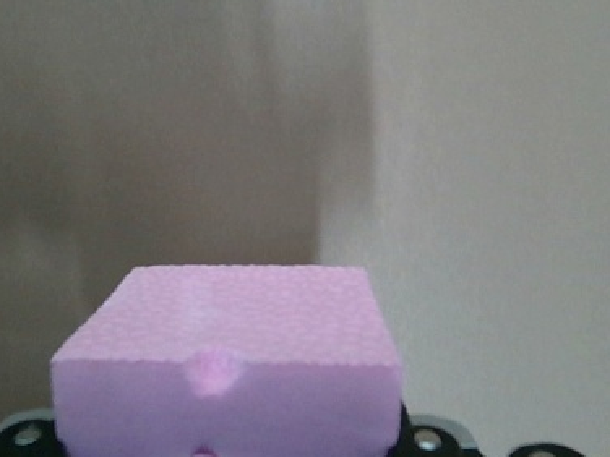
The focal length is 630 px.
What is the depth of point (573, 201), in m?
0.206
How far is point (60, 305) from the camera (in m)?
0.197
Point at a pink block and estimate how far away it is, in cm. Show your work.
Pixel: (226, 397)
Opposite edges: (55, 405), (399, 405)
Apparent span = 399 − 55 = 344 px
Real span ≈ 5.7 cm
Distance from the camera = focal length × real span / apparent span = 630 × 5.7 / 344 = 10.4 cm
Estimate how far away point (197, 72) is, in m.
0.187
